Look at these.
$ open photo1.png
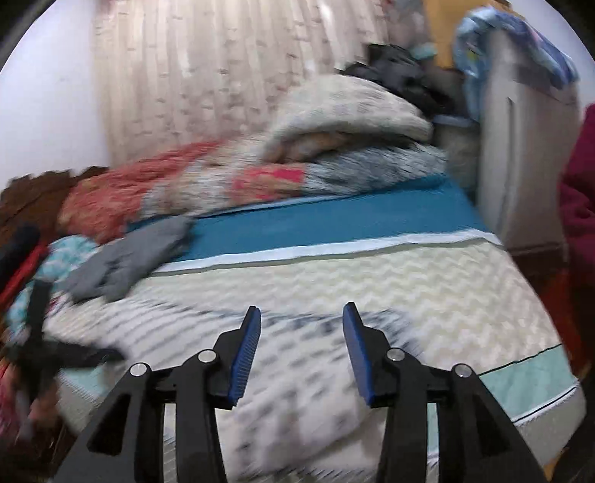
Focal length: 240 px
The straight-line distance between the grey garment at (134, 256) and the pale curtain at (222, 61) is 116.2 centimeters.
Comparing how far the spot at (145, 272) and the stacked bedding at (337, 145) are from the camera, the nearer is the spot at (145, 272).
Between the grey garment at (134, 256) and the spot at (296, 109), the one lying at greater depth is the spot at (296, 109).
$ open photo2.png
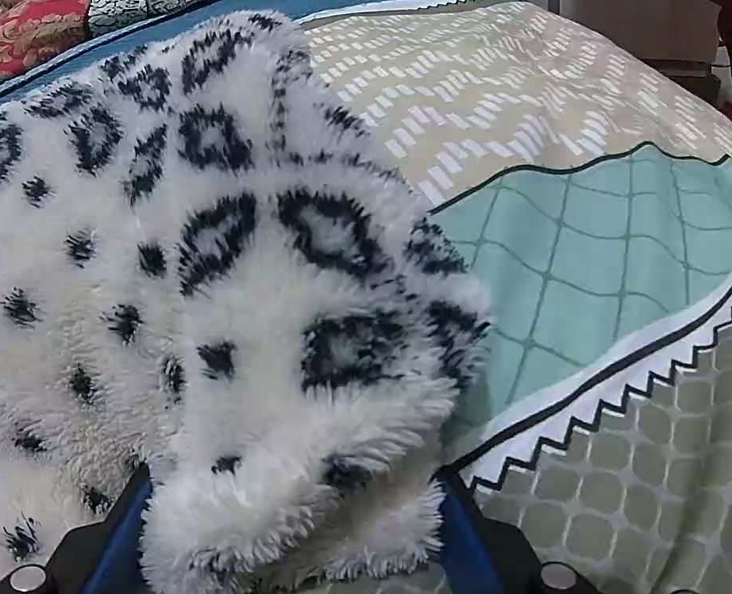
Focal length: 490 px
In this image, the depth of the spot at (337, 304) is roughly 9.8 centimeters.
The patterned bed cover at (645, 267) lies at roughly 14.0 centimeters from the camera.
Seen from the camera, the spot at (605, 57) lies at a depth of 30.7 centimeters.
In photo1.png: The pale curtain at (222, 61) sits 99.8 centimeters from the camera.
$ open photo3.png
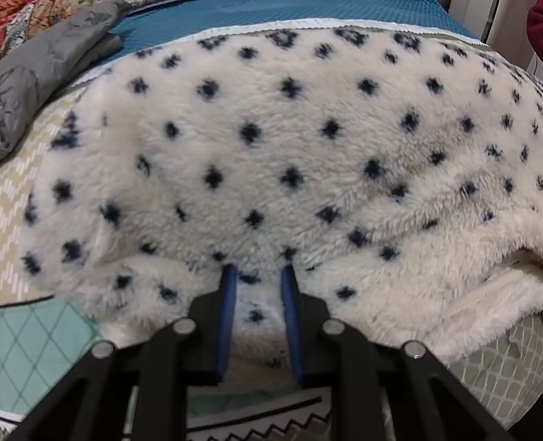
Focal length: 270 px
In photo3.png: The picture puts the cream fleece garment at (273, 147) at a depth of 10.2 centimeters.
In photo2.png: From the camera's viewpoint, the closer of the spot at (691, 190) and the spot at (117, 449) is the spot at (117, 449).
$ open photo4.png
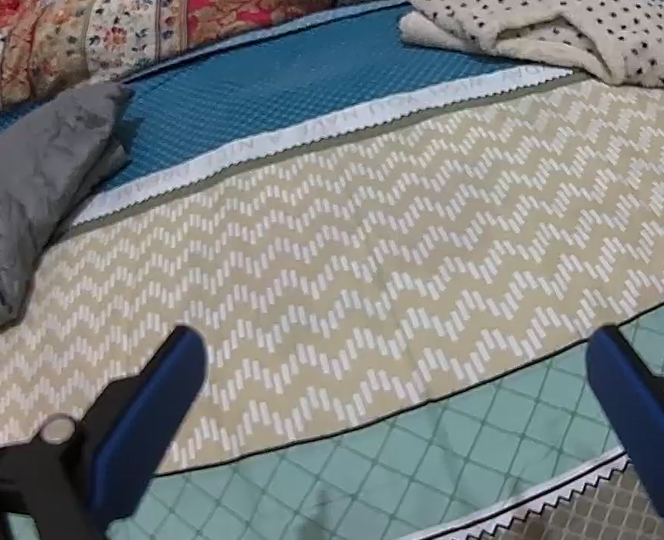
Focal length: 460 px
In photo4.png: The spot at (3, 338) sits 37.9 centimeters from the camera.
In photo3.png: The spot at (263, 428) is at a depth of 9.2 centimeters.
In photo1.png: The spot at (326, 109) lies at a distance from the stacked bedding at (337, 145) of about 13.6 centimeters.
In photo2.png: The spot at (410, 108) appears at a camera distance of 22.2 centimeters.
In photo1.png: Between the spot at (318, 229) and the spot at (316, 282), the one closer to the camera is the spot at (316, 282).
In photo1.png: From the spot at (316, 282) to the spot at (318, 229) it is 18.9 centimeters.
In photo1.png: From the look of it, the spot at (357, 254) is 43.3 centimeters from the camera.
